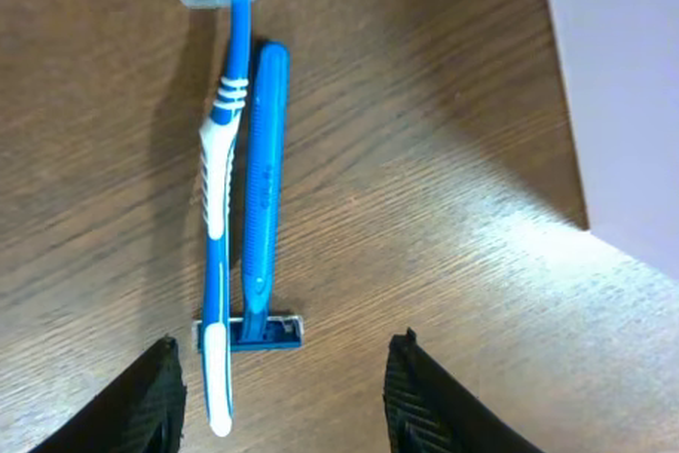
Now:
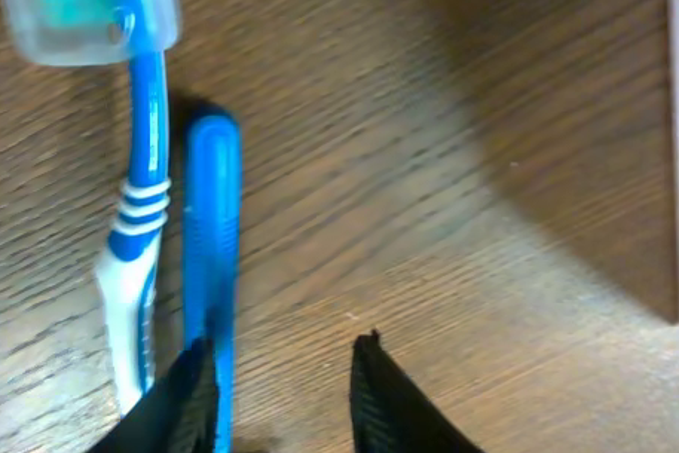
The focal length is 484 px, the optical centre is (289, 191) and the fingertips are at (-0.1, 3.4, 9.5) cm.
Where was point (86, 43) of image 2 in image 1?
out of view
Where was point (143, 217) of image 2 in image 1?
[232, 98]
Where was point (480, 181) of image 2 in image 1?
[435, 106]
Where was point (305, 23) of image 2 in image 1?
out of view
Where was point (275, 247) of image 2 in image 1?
[305, 142]
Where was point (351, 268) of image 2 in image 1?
[353, 162]
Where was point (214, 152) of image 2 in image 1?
[274, 66]
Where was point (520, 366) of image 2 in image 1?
[474, 254]
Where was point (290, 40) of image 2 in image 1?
[317, 4]
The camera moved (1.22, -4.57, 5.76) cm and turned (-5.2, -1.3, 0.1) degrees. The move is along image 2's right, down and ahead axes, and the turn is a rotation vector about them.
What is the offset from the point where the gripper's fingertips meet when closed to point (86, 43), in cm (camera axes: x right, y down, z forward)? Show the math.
Same point in image 1: out of view, so can't triangulate
Depth ≈ 7.7 cm
Right of the camera = (x − centre x) × depth / focal length = (86 − 289) × 7.7 / 484 = -3.2 cm
Down from the camera = (y − centre y) × depth / focal length = (43 − 191) × 7.7 / 484 = -2.4 cm
From the fingertips = (right, down, depth) − fingertips = (-3.2, -2.4, 7.7) − (-0.1, 3.4, 9.5) = (-3.1, -5.8, -1.8) cm
Is that point where the fingertips would close? no
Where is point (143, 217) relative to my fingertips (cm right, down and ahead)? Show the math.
Same point in image 1: (232, 98)
Lens distortion: small
With the camera's turn undone = (232, 98) rotated by (5.2, 1.3, -0.1) degrees = (242, 52)
Shift in y = 52 − 217 = -165 px
Pixels from centre = 52 − 191 = -139 px
Depth = (focal length × move down − pixels from centre × move ahead) / shift = (484 × (-4.57) − (-139) × 5.76) / (-165) = (-2211.88 − (-800.64)) / (-165) = -1411.24 / (-165) = 8.6 cm
Right of the camera = (x − centre x) × depth / focal length = (143 − 289) × 8.6 / 484 = -2.6 cm
Down from the camera = (y − centre y) × depth / focal length = (217 − 191) × 8.6 / 484 = 0.5 cm
From the fingertips = (right, down, depth) − fingertips = (-2.6, 0.5, 8.6) − (-0.1, 3.4, 9.5) = (-2.5, -2.9, -0.9) cm
Is that point where the fingertips would close? no
